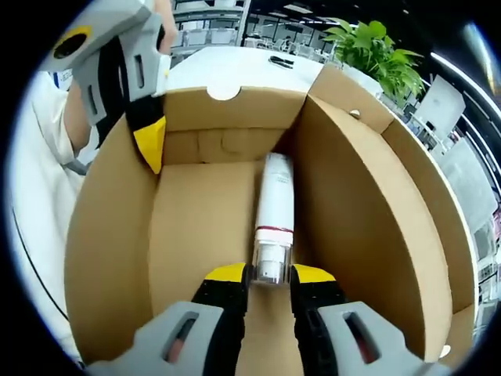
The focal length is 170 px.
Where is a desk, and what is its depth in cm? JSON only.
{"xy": [235, 67], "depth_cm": 45.4}
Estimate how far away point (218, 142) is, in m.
0.16
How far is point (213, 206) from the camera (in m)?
0.15
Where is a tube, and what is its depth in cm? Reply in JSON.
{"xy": [275, 204], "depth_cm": 13.2}
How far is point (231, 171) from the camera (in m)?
0.18
